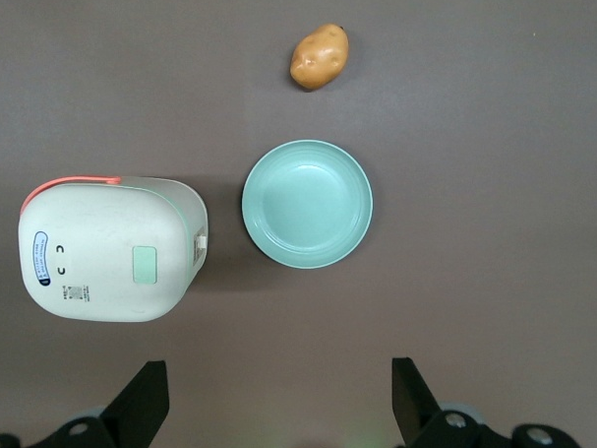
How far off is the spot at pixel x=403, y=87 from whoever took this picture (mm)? About 568 mm.
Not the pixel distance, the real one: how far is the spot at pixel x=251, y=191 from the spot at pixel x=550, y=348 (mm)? About 592 mm.
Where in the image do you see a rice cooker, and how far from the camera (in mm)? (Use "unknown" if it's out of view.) x=106, y=247, 425 mm
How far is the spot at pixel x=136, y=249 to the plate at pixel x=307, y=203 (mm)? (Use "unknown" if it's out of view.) About 266 mm.
